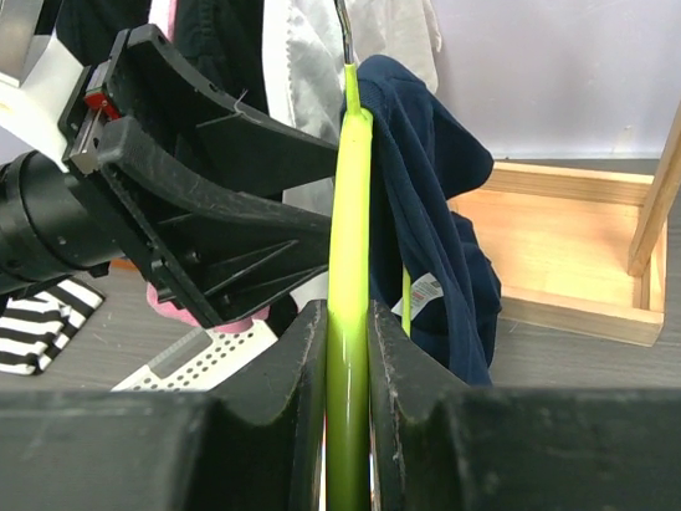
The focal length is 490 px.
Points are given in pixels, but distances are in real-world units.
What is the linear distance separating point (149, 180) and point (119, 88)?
61 mm

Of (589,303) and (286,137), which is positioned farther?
(589,303)

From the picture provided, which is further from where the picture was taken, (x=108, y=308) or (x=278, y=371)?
(x=108, y=308)

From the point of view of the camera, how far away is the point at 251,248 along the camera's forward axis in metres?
0.214

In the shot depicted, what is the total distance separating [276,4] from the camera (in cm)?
30.7

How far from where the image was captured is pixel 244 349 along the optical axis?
26.39 inches

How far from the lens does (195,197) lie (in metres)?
0.183

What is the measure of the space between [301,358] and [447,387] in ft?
0.098

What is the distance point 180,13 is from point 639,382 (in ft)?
1.895

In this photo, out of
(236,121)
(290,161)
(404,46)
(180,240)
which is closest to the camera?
(180,240)

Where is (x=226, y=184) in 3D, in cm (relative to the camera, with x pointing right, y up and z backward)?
(-6.3, 3.9, -27.3)

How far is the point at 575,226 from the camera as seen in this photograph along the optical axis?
2.234 ft

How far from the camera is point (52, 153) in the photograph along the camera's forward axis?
176 mm

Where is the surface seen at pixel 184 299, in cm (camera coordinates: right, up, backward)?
(-6.6, -1.8, -20.9)

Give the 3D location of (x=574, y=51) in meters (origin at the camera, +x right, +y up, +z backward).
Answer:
(0.330, 0.287, -0.671)

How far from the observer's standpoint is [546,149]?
81.1 centimetres

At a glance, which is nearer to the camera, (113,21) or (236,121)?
(236,121)

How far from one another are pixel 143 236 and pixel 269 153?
8.8cm

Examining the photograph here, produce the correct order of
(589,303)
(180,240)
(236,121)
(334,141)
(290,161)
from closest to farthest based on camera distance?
(180,240)
(236,121)
(290,161)
(334,141)
(589,303)

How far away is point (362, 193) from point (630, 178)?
643 mm

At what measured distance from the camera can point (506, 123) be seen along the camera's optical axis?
79.3cm

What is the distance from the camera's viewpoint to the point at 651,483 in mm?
29

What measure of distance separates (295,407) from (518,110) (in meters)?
0.794
